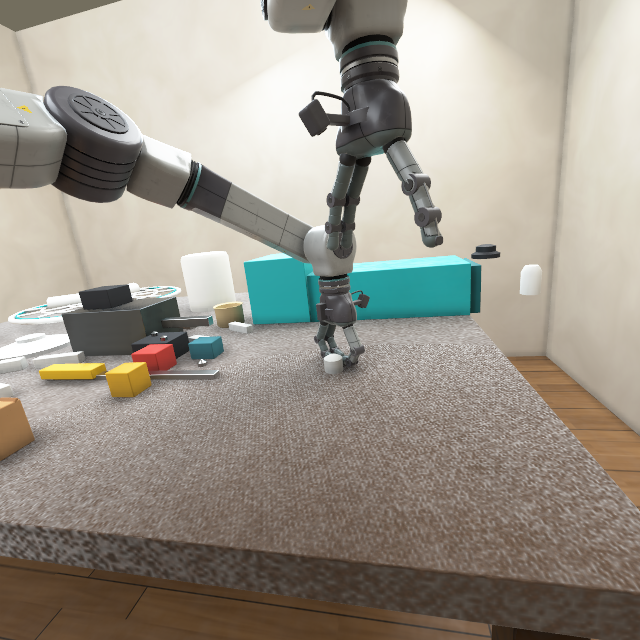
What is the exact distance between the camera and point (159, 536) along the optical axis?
315 mm

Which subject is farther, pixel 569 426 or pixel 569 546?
pixel 569 426

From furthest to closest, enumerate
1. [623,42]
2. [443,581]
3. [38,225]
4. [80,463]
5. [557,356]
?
[38,225]
[557,356]
[623,42]
[80,463]
[443,581]

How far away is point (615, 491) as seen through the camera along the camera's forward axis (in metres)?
0.311

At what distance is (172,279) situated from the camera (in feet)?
8.925

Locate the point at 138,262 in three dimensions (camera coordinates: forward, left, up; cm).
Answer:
(273.8, 149.1, 47.2)

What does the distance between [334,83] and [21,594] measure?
2.783 meters

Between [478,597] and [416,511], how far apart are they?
73mm

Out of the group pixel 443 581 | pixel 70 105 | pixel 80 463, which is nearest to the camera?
pixel 443 581

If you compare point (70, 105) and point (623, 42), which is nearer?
point (70, 105)

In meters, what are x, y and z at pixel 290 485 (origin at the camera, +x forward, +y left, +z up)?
(0.361, 0.032, -0.179)

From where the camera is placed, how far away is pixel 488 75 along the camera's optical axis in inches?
76.58

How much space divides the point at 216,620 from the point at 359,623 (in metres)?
0.392

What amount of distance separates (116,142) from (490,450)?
0.562 metres

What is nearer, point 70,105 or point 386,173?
point 70,105

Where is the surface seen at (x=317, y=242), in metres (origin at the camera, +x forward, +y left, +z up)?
(0.583, 0.004, 0.136)

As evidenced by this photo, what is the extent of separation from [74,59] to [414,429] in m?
3.371

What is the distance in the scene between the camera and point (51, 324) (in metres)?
1.371

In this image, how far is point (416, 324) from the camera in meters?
0.868

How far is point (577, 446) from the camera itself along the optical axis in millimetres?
374

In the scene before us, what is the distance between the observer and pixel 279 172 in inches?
91.51

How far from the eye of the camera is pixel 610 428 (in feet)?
4.972

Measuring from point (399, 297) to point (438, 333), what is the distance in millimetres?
176
